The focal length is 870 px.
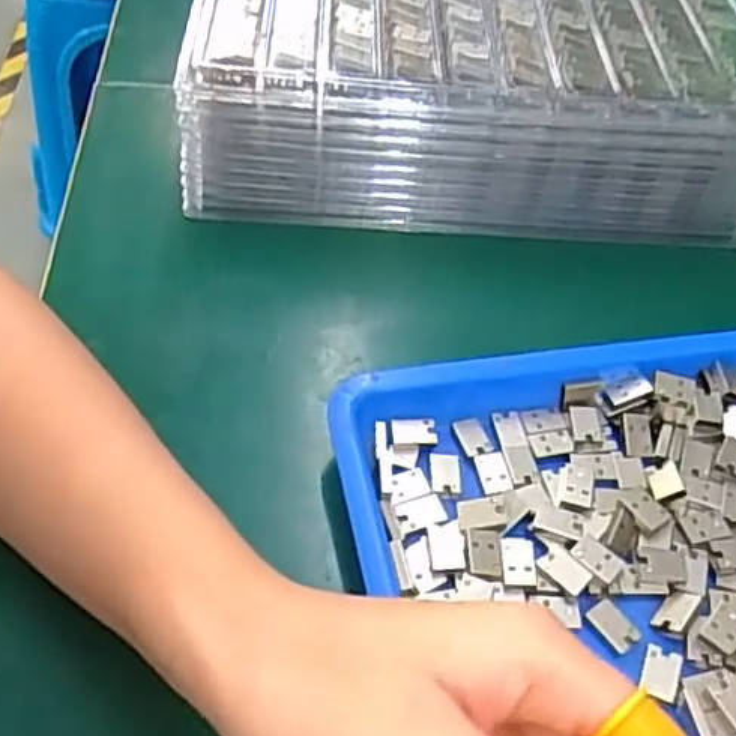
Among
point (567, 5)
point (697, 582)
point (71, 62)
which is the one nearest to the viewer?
point (697, 582)

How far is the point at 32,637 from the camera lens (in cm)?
29.3

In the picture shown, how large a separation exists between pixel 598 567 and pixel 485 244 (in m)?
0.196

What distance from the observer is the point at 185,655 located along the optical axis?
0.210 metres

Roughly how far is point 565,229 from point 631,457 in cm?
15.0

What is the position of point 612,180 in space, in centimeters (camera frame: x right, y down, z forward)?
(12.3, -9.5, 43.3)

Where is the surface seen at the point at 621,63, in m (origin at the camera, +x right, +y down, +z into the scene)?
(0.124, -0.149, 0.418)

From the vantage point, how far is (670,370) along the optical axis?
14.50 inches

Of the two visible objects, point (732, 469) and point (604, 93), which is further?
point (604, 93)

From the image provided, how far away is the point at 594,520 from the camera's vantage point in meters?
0.327

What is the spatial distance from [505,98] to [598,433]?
0.163 meters

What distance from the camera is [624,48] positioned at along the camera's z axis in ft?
1.403

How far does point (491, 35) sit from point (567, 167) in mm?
76

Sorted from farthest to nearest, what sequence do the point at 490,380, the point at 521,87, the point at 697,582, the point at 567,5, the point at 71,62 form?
the point at 71,62
the point at 567,5
the point at 521,87
the point at 490,380
the point at 697,582

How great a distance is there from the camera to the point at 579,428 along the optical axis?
13.96 inches

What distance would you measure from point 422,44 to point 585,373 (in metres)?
0.181

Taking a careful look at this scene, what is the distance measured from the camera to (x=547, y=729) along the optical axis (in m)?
0.194

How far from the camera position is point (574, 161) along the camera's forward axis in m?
0.422

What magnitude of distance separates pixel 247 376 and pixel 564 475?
14.0 centimetres

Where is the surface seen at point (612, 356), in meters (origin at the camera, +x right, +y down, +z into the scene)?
(0.103, -0.005, 0.363)

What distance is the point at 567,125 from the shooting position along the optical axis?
1.321 ft

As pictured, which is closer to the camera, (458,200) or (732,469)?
(732,469)

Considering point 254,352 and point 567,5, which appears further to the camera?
point 567,5
